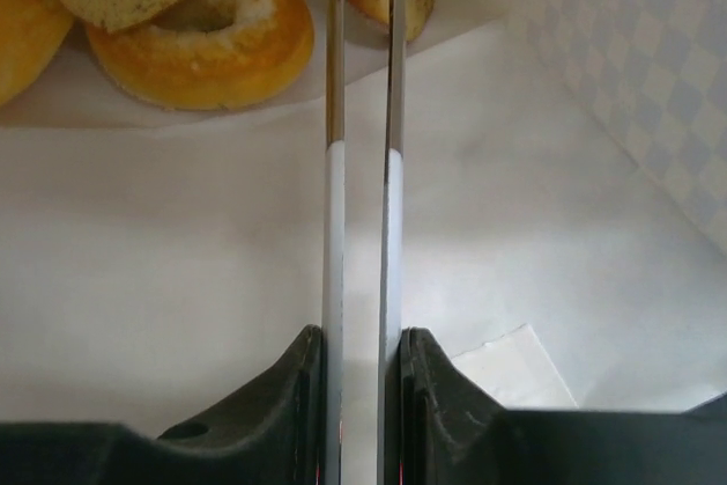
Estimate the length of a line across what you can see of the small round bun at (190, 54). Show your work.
True size ≈ 8.8 cm
Endpoints: (96, 54), (311, 54)
Size in the image = 311 - 96 = 215 px
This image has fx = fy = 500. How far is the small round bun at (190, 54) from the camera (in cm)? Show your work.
Distance = focal length × true size / size in the image = 500 × 8.8 / 215 = 20.5 cm
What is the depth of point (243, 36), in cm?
20.3
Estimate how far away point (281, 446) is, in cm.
7.5
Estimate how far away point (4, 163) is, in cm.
21.3
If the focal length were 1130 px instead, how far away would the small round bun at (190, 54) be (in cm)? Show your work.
Distance = focal length × true size / size in the image = 1130 × 8.8 / 215 = 46.3 cm
